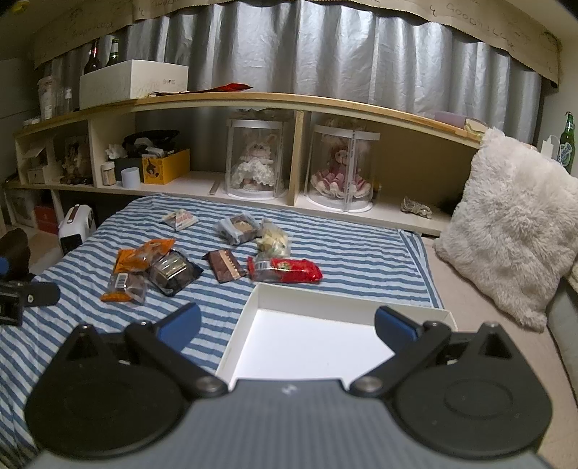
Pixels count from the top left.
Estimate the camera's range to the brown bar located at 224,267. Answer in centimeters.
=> 47.7 cm
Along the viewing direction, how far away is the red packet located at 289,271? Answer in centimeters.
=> 47.0 cm
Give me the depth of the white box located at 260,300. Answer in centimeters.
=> 41.7 cm
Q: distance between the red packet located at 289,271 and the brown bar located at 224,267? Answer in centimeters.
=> 11.8 cm
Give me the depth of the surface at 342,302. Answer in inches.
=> 15.7 in
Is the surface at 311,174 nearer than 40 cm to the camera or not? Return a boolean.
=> false
